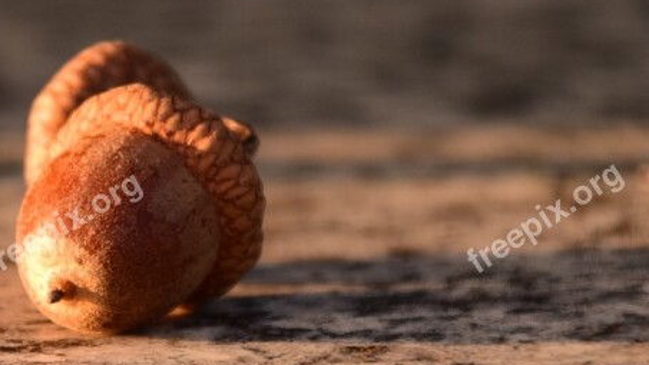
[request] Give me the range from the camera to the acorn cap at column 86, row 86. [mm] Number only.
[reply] 151
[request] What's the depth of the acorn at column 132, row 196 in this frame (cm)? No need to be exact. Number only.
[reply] 14
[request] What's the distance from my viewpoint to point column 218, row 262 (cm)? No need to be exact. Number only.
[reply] 14
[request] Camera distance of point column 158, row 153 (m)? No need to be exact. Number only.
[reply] 0.14
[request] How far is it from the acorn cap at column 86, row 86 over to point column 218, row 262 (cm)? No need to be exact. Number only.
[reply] 2
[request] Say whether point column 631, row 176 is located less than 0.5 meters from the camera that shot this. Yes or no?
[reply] Yes.
